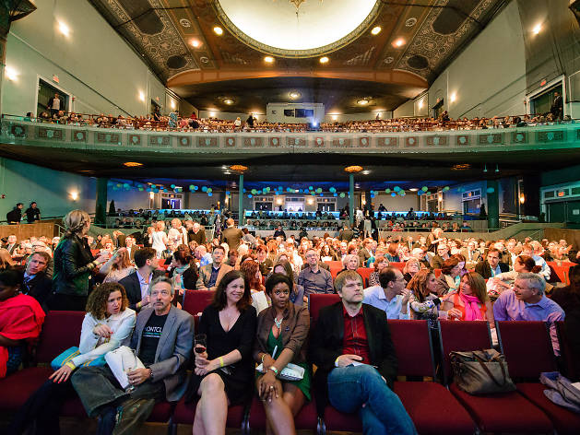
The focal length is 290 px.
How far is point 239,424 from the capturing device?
73.8 inches

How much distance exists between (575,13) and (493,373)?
13669 millimetres

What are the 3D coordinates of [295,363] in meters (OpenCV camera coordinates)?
(0.04, 1.08, 2.14)

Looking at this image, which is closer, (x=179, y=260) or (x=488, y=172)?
(x=179, y=260)

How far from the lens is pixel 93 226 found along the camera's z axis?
13.2 metres

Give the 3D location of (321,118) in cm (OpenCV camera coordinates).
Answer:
(239, -755, 2209)

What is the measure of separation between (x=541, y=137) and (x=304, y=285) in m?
11.8

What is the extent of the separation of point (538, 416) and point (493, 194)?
1606 cm

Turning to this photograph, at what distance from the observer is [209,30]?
51.6 feet

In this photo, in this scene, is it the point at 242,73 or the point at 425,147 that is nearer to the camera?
the point at 425,147

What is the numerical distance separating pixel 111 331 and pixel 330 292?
8.42 ft

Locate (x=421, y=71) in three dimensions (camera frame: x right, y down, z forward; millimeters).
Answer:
(8491, -9412, 18655)

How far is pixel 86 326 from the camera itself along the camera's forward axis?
7.05 ft

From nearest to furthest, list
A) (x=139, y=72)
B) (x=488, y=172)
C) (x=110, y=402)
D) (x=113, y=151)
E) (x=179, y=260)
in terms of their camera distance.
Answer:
1. (x=110, y=402)
2. (x=179, y=260)
3. (x=113, y=151)
4. (x=488, y=172)
5. (x=139, y=72)

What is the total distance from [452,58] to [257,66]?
1180cm

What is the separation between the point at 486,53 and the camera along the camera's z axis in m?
14.5

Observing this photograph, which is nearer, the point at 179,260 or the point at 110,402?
the point at 110,402

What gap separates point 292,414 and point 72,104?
15809mm

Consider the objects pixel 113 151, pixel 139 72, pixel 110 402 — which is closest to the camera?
pixel 110 402

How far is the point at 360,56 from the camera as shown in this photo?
17694 millimetres

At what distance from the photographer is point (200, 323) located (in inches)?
87.4

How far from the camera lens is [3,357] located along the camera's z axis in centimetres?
211

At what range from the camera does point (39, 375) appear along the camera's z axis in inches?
87.0
